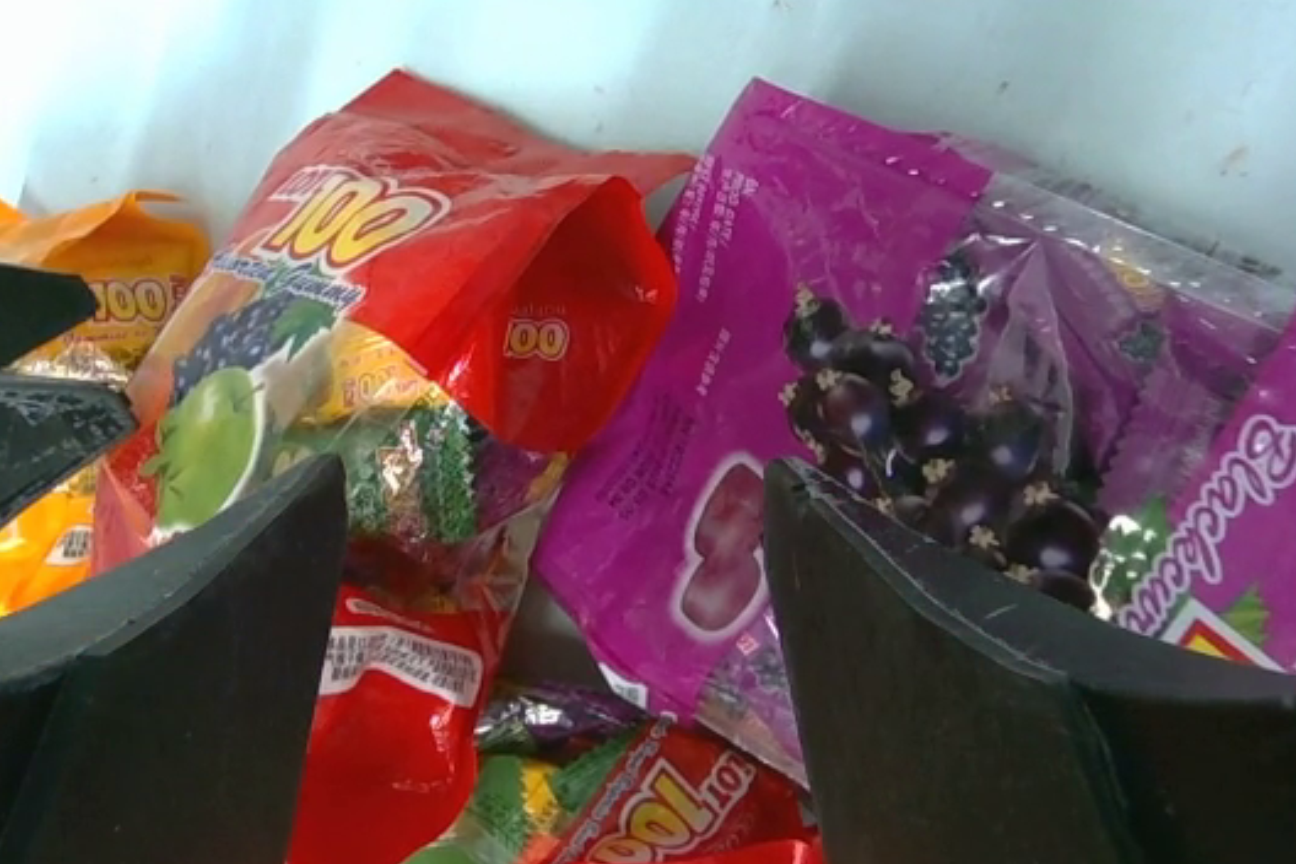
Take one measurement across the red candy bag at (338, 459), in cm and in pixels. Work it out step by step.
Physical size ~ 9.9 cm
Endpoints: (135, 375), (529, 539)
Size in pixels = sqrt((529 - 135)**2 + (539 - 375)**2) = 427 px
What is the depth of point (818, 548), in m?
0.117
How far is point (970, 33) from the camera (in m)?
0.223
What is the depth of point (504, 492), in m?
0.213
